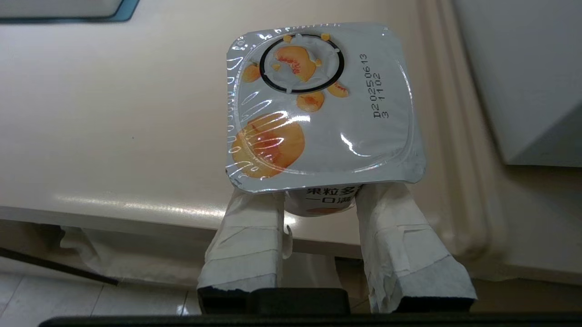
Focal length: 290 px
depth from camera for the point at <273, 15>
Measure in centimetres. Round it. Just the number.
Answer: 45
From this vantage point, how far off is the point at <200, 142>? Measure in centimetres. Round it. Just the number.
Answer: 33
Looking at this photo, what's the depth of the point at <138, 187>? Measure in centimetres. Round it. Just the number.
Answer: 30
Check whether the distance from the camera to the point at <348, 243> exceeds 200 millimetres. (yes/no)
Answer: Yes.
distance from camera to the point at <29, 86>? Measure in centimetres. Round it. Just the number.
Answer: 39
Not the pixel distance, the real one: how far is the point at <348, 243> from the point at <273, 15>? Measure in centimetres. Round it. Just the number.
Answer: 37
